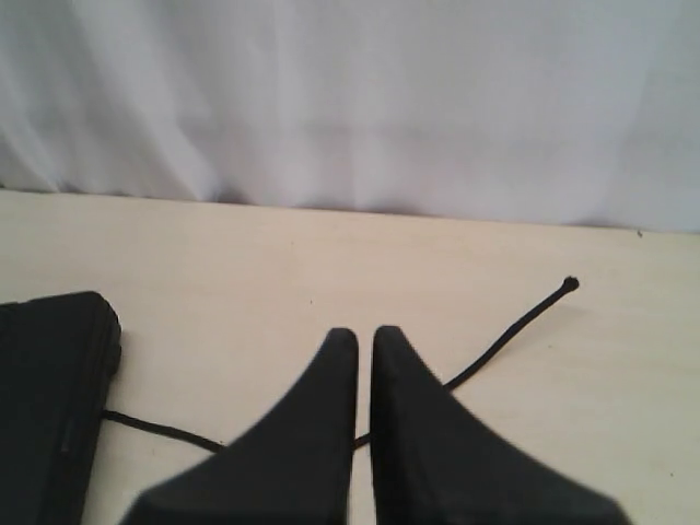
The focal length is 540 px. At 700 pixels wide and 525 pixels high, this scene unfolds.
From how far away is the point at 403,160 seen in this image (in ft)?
1.878

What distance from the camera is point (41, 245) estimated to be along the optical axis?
63.3cm

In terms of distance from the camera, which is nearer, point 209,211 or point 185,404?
point 185,404

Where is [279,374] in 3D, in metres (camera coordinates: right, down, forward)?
(-0.061, 0.117, 0.475)

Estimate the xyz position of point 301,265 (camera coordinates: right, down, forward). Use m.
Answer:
(-0.051, 0.025, 0.573)

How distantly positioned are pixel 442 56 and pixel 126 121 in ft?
1.168

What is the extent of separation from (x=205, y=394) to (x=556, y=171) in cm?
39.6

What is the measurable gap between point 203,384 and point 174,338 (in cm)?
6.5

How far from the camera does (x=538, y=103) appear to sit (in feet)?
1.624

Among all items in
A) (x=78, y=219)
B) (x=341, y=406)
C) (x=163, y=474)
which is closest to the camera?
(x=341, y=406)

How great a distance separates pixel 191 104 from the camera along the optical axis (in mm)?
573

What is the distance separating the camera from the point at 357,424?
0.433 metres

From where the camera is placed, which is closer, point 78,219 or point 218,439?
point 218,439

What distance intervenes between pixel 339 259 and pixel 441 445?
50.4 cm

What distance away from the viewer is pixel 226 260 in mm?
587

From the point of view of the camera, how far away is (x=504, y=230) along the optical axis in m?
0.588

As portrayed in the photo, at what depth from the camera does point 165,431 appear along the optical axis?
1.445 ft

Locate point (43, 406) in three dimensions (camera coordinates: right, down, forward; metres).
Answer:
(-0.223, 0.120, 0.398)

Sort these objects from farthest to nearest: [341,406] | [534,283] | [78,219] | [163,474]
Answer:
[78,219], [534,283], [163,474], [341,406]

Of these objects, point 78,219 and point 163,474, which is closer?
point 163,474

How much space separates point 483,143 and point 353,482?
0.334 metres

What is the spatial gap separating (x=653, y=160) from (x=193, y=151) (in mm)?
480

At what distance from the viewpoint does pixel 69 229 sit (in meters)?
0.651
